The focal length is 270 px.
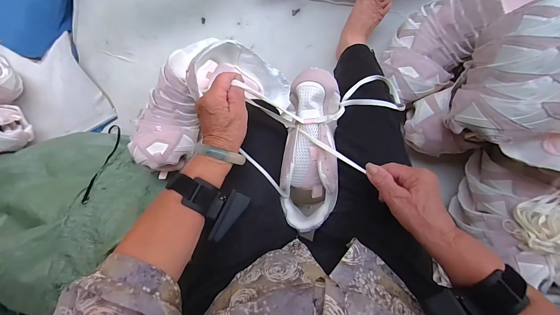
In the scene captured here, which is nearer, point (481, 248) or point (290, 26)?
point (481, 248)

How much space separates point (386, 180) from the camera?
327mm

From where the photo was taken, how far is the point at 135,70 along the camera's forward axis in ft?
2.781

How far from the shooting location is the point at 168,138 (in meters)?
0.610

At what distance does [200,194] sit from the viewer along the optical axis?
0.314m

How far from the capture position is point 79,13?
0.822m

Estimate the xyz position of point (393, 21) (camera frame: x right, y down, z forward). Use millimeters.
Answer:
(318, -382, 763)

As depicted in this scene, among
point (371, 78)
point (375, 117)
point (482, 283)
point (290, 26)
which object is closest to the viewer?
point (482, 283)

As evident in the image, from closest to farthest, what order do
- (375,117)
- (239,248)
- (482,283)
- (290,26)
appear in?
(482,283), (239,248), (375,117), (290,26)

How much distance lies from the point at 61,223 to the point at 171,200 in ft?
1.656

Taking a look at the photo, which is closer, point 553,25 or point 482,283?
point 482,283

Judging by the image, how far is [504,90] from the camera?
479 mm

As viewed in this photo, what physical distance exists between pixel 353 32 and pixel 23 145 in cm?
99.8

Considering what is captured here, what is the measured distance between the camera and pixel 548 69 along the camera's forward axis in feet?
1.473

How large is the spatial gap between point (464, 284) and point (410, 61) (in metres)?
0.499

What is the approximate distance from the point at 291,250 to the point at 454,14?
61.2 centimetres

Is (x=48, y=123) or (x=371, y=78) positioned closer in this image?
(x=371, y=78)

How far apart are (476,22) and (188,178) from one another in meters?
0.669

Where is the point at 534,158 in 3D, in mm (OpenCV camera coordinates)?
(474, 1, 507)

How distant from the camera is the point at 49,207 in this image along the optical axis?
2.279ft

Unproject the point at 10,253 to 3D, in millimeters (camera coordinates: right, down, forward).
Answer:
(-602, 215, 608)

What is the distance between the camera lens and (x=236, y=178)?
1.297 feet

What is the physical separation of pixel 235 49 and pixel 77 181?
0.561 meters
